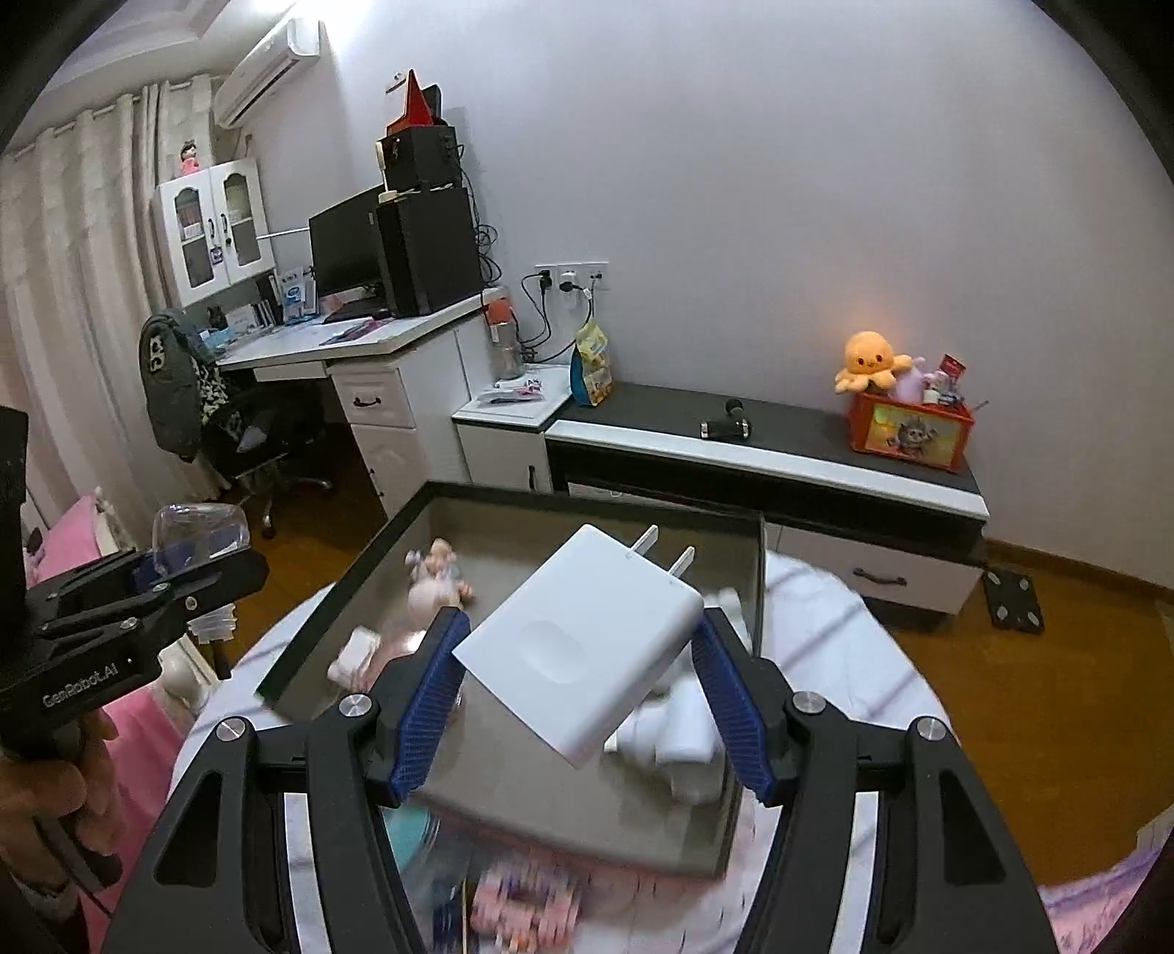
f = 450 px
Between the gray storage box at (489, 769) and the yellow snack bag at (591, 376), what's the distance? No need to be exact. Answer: Around 1.16 meters.
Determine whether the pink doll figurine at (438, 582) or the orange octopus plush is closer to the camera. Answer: The pink doll figurine.
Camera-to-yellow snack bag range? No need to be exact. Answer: Around 1.26 meters.
